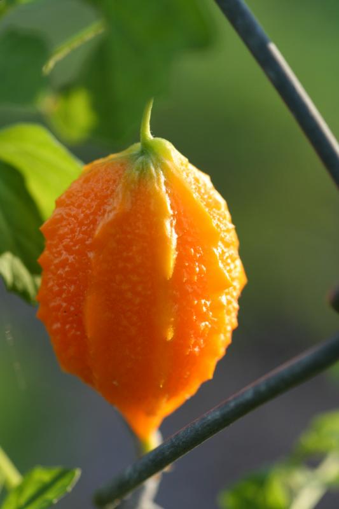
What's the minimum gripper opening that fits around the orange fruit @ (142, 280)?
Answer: 4.1 centimetres
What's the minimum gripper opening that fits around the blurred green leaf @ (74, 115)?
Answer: 1.6 centimetres
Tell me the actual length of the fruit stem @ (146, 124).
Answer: Probably 1.0 centimetres.
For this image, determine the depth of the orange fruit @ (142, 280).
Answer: Its depth is about 20.7 centimetres.
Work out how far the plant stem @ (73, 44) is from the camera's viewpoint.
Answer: I'd say 25.3 centimetres.
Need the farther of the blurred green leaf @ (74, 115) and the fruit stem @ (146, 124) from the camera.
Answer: That's the blurred green leaf.
